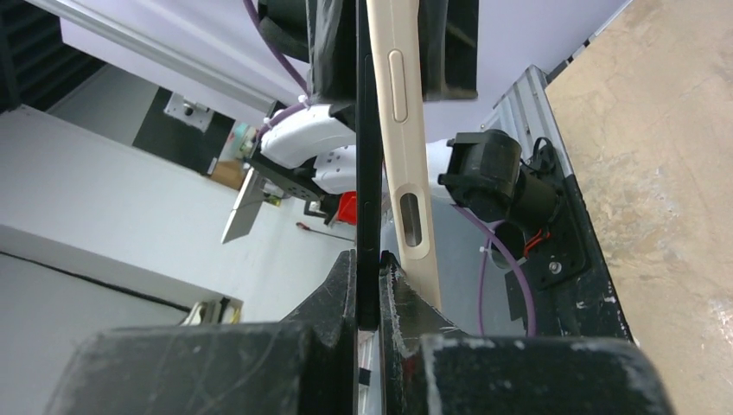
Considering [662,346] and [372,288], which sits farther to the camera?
[662,346]

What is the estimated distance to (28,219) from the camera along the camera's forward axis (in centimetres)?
222.8

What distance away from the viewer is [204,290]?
2499 millimetres

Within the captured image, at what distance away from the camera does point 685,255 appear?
0.308 m

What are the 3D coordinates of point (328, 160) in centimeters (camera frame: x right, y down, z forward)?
(-5.9, -7.0, 50.1)

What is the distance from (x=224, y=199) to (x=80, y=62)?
67.20 inches

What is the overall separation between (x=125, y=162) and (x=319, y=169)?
283.8cm

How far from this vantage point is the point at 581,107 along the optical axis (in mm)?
491

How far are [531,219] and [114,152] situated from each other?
3130 millimetres

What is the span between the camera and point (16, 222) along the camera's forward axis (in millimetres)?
2187

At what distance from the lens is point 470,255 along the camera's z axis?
1.901ft

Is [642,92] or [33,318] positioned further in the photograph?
[33,318]

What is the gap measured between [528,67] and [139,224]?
2.656 metres

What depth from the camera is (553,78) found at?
0.598 meters

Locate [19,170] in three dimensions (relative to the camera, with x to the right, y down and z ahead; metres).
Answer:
(-2.245, -0.266, 2.352)

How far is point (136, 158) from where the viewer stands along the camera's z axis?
278.2 cm

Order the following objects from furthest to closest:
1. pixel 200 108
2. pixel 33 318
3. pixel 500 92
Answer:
1. pixel 33 318
2. pixel 200 108
3. pixel 500 92

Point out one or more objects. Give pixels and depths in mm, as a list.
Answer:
- cream case [401,130]: 102 mm
